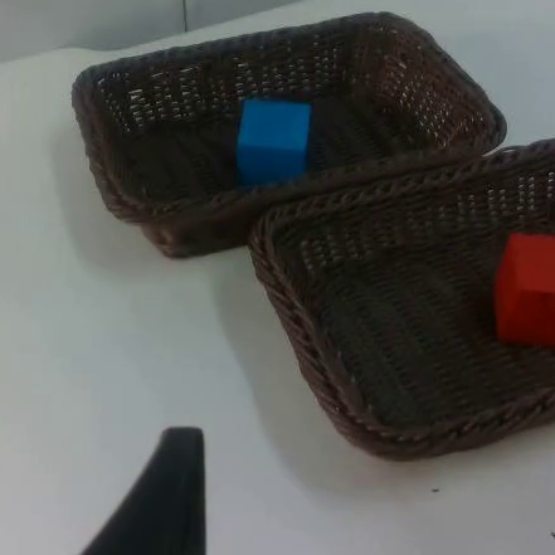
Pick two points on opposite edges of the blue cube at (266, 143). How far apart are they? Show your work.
Real size ≈ 4.8 cm
Endpoints: (238, 141), (305, 146)
Apparent size = √((305 − 238)² + (146 − 141)²) = 67 px
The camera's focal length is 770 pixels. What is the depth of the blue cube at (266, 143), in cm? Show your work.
Depth = focal length × real size ÷ apparent size = 770 × 4.8 ÷ 67 = 55.2 cm
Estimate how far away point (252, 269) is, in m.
0.555
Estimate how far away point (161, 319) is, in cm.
52.5
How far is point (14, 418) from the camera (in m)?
0.475
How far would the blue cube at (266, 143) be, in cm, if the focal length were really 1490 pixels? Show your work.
Depth = focal length × real size ÷ apparent size = 1490 × 4.8 ÷ 67 = 106.7 cm
